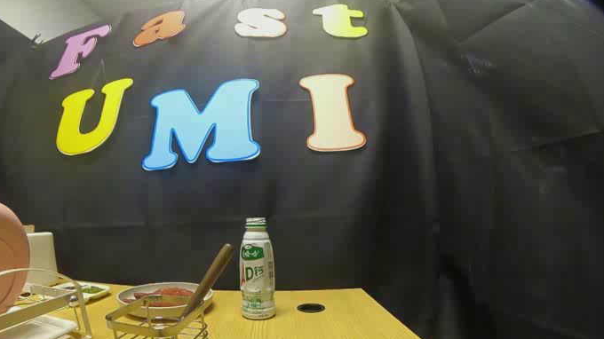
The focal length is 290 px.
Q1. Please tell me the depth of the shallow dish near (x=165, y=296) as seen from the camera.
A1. 28.2 centimeters

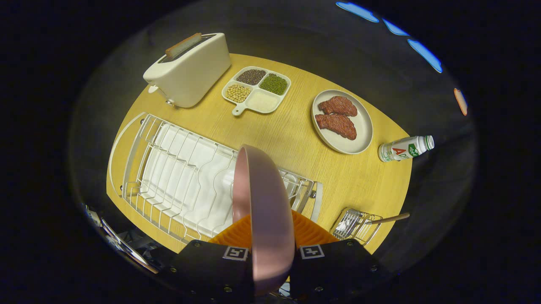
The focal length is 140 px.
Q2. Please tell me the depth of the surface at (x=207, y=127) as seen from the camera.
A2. 29.7 centimeters

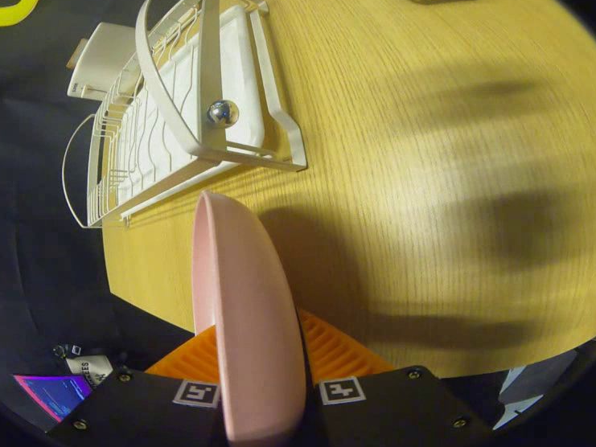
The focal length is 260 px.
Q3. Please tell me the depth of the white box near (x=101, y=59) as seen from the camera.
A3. 30.2 centimeters

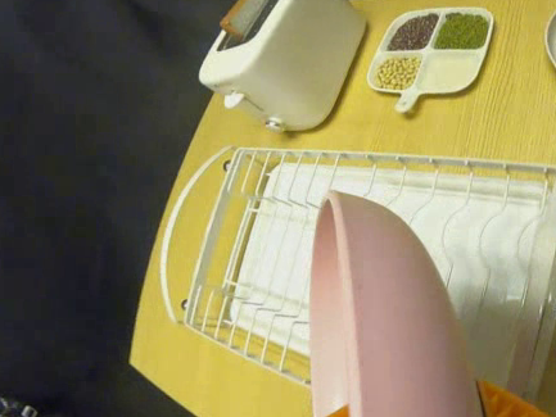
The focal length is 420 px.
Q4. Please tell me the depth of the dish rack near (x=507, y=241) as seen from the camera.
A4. 33.5 centimeters

